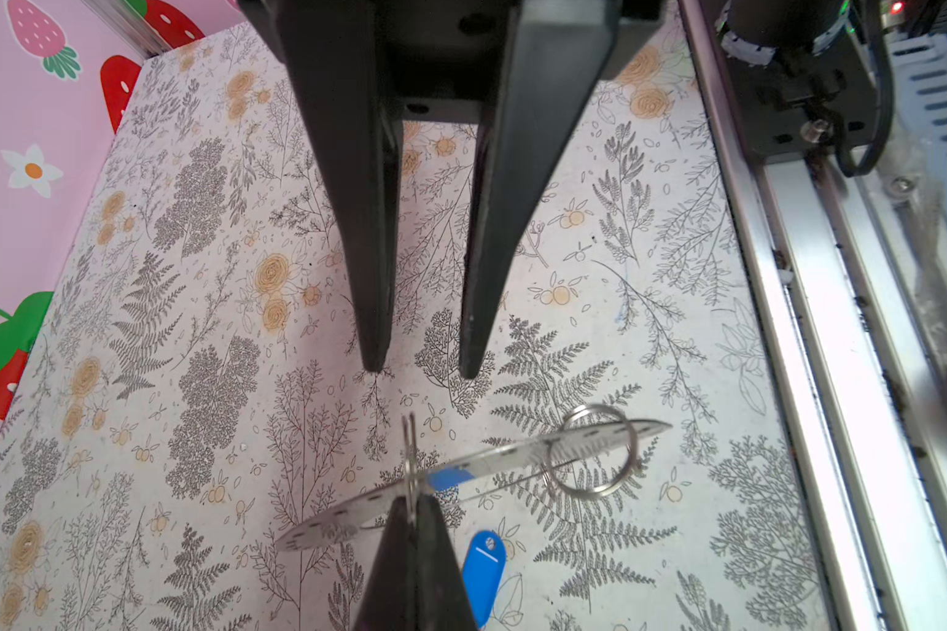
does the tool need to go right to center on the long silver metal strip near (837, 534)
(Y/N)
Y
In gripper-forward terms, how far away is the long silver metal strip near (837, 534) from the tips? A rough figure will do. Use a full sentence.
Depth-wise, along the approach, the long silver metal strip near (837, 534) lies in front of the fingers by 6 cm.
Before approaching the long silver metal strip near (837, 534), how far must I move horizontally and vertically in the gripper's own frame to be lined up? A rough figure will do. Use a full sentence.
To center the long silver metal strip near (837, 534) on the tool axis, the gripper moves 21 cm right and 11 cm down.
